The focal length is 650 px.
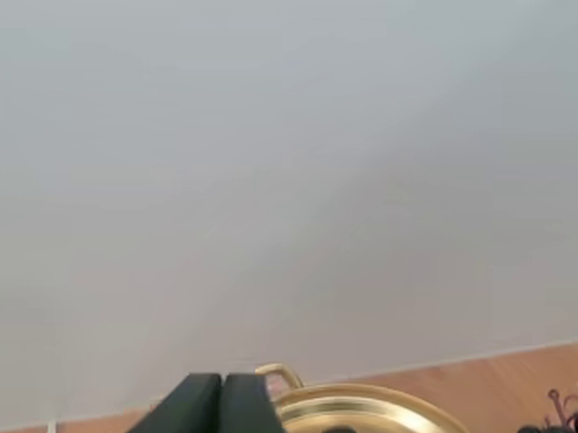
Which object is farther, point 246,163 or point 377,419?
point 246,163

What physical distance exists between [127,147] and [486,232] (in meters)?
0.299

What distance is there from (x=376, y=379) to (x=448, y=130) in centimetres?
21.1

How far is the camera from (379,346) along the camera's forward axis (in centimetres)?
56.5

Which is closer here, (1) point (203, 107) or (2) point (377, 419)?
(2) point (377, 419)

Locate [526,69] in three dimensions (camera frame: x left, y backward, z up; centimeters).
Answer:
(-18.0, -49.0, 11.1)

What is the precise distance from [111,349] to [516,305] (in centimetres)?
35.3

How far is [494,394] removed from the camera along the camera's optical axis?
0.500m

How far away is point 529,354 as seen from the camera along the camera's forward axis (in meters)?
0.546

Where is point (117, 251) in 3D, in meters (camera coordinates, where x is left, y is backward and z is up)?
(0.134, -0.503, -0.027)

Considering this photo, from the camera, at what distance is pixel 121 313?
52.3 centimetres

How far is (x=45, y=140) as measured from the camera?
0.465m

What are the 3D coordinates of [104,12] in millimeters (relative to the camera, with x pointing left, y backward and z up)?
(124, -434, 137)

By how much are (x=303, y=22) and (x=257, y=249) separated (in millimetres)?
178

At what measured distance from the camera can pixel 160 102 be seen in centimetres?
46.5

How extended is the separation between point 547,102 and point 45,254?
0.408 m

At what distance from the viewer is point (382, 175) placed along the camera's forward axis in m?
0.508

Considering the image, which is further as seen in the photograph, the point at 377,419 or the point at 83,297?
the point at 83,297

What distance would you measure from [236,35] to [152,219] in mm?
153

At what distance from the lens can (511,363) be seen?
53.5 centimetres

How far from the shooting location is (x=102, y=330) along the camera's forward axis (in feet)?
1.724
